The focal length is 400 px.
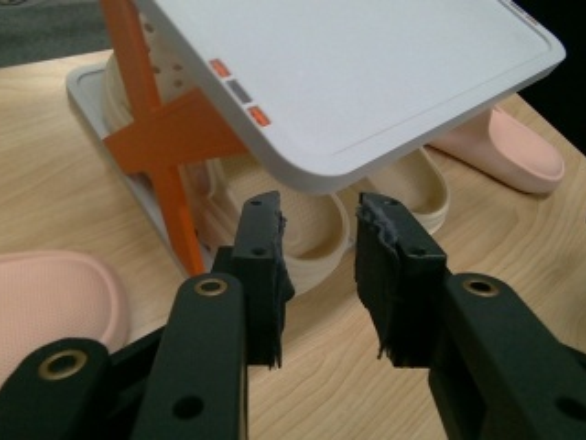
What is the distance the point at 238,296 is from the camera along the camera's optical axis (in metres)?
0.071

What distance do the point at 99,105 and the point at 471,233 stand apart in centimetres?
36.2

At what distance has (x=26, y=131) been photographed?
0.303 meters

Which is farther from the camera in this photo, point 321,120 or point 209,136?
point 209,136

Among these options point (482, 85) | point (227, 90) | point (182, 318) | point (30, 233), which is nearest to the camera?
point (182, 318)

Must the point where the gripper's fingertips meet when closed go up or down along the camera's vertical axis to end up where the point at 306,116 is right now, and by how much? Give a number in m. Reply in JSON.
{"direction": "up", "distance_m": 0.042}

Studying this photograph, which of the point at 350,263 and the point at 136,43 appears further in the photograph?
the point at 350,263

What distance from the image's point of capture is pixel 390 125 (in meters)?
0.169

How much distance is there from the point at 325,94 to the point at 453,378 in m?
0.124

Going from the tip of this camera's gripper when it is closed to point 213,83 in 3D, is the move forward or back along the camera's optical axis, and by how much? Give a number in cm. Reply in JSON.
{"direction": "forward", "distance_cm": 3.9}

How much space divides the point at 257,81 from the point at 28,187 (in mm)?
219

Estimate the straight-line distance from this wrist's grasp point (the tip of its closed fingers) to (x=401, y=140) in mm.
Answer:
74

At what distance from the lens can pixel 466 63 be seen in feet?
0.710

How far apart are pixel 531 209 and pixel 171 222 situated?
1.296 feet

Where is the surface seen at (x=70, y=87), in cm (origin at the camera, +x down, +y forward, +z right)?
(-11.1, 32.5, -18.6)

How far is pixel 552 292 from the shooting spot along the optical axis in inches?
15.39

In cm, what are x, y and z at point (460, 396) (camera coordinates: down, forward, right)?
(3.2, 7.2, 3.0)

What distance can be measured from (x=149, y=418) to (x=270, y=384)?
0.233m

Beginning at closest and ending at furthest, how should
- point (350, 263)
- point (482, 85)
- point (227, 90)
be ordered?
1. point (227, 90)
2. point (482, 85)
3. point (350, 263)

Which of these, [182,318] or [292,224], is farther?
[292,224]

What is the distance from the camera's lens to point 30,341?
20.9 centimetres

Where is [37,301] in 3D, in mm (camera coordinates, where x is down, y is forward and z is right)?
(46, 220, -145)

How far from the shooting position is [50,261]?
23.3cm

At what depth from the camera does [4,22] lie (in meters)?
1.194

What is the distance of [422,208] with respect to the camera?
320mm

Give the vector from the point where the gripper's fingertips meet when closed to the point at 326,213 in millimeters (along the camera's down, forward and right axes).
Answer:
(-7, 170, 17)
